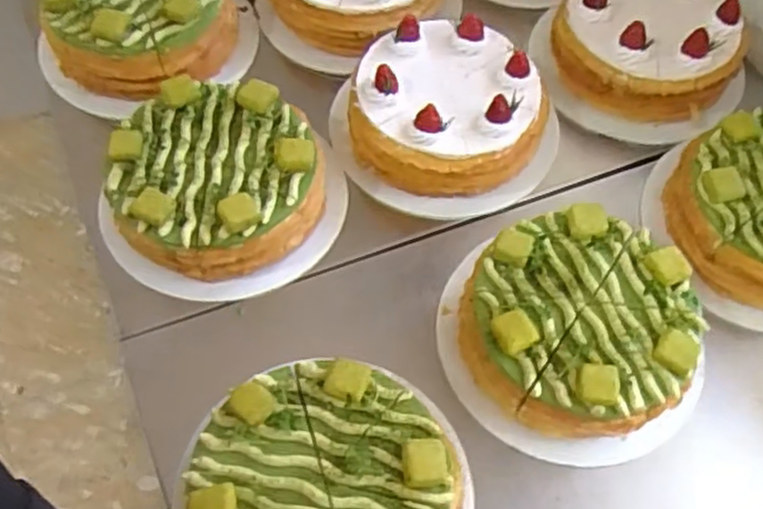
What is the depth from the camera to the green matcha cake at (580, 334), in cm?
54.3
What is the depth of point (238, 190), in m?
0.562
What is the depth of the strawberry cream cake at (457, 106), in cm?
63.4
